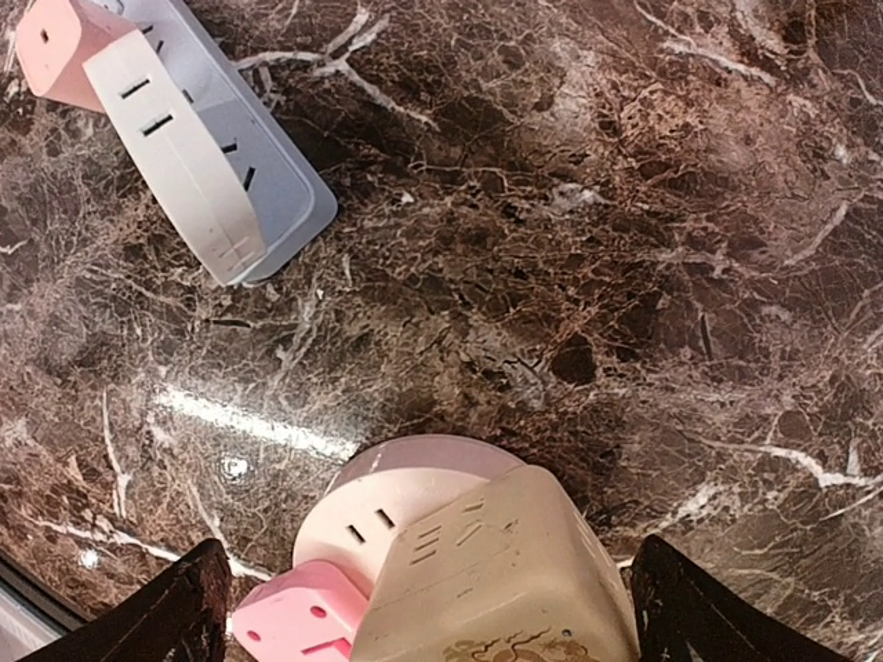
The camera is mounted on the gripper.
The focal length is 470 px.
**If the arm jogs its gripper a bit to the left in the camera image, does that move it away from or toward the pink plug near x=297, y=628?**
Toward.

**Does reaching the beige plug near x=511, y=579 with the camera take a longer move than reaching the socket near x=400, y=497?**
No.

**If you stood facing the lens, would the beige plug near x=511, y=579 be on your right compared to the pink plug near x=297, y=628?**
No.

**Moving at the same steady speed straight from the camera, which could the gripper reach last, the beige plug near x=511, y=579 or the socket near x=400, y=497?**
The socket.

